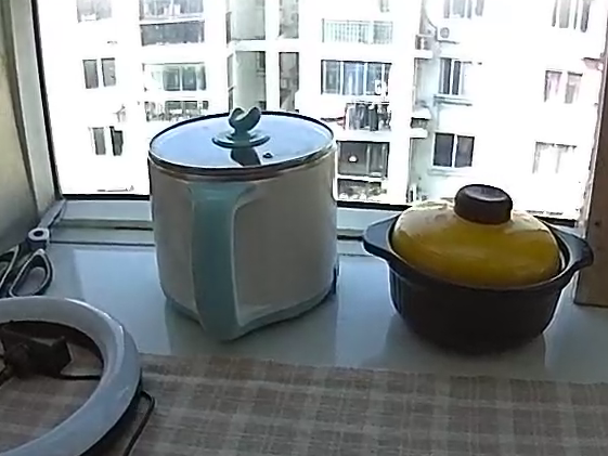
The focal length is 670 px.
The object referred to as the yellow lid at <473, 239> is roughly 5.6 in long.
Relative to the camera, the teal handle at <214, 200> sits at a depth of 19.2 in.
